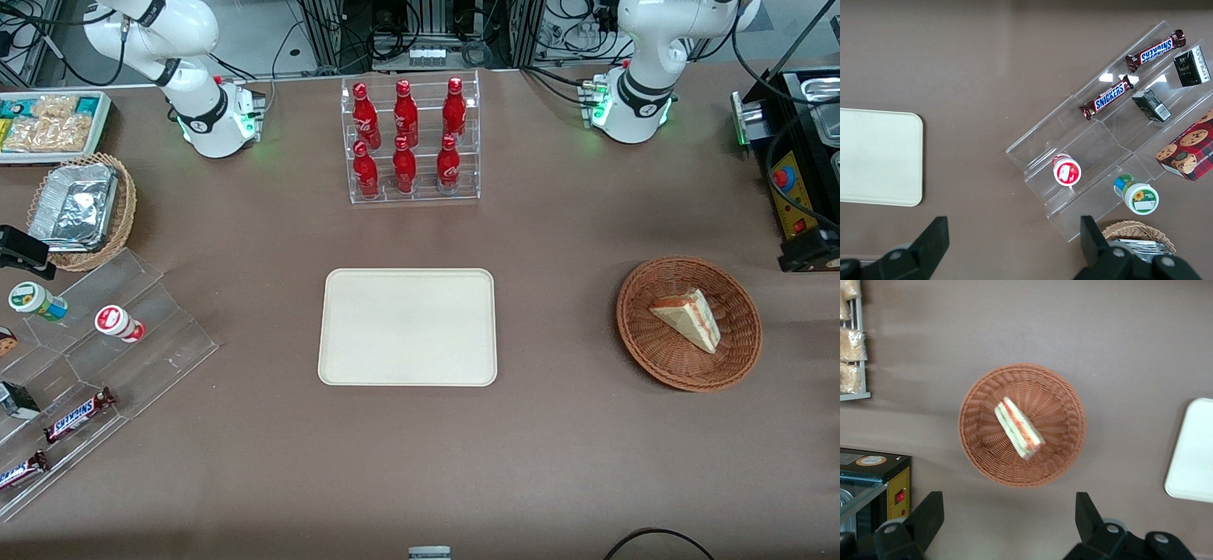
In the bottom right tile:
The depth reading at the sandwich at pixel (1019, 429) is forty-eight centimetres.
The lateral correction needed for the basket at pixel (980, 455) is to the left.
